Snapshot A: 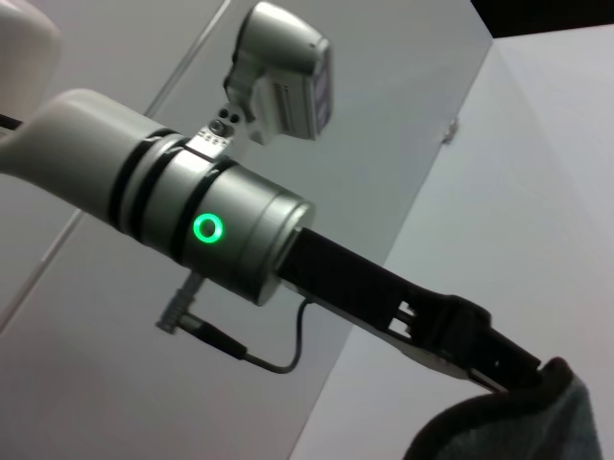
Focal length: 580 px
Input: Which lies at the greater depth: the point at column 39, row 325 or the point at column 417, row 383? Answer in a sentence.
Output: I think the point at column 417, row 383.
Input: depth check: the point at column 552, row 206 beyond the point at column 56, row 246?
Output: Yes.
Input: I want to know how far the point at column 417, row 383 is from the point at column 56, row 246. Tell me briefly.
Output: 446 millimetres or so.
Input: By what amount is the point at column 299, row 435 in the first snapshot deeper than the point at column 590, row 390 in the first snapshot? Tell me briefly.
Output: 161 millimetres, approximately.
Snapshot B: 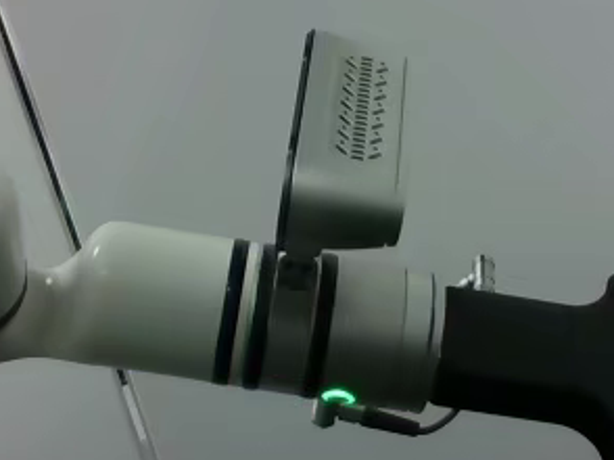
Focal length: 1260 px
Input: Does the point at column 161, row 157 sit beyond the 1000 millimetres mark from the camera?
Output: No.
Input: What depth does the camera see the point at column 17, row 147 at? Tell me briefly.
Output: Maybe 763 millimetres.
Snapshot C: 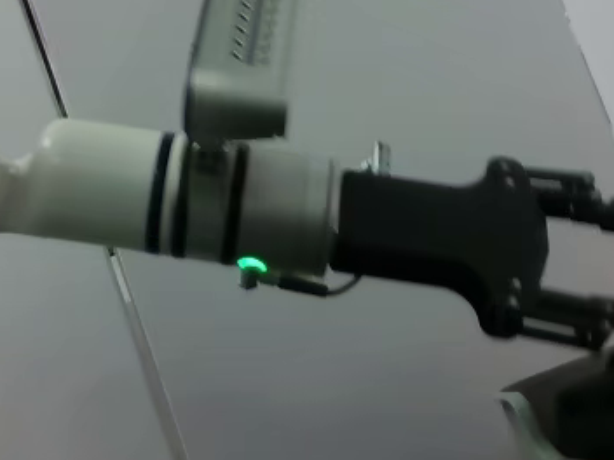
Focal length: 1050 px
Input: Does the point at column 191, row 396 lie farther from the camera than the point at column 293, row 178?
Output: Yes.
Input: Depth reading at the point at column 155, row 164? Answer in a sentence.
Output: It's 483 millimetres away.
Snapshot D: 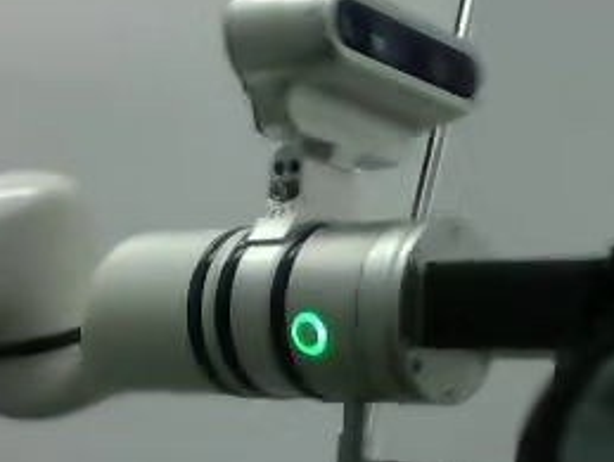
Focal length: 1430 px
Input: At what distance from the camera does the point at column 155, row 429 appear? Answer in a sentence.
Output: It's roughly 754 millimetres from the lens.
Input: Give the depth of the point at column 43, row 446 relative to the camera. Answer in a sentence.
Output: It's roughly 744 millimetres from the lens.
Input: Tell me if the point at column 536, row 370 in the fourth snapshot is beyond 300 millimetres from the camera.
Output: Yes.
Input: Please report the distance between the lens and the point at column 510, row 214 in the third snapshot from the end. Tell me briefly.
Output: Roughly 806 millimetres.
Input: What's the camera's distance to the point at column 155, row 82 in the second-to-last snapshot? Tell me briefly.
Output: 755 millimetres from the camera.
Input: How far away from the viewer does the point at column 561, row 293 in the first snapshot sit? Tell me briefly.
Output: Maybe 686 millimetres.
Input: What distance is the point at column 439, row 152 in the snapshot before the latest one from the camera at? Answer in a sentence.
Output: It's about 794 millimetres away.
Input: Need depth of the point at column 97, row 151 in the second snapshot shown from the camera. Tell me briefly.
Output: Depth: 768 millimetres.
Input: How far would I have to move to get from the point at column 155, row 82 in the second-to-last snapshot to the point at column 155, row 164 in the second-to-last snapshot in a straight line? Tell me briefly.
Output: 285 millimetres
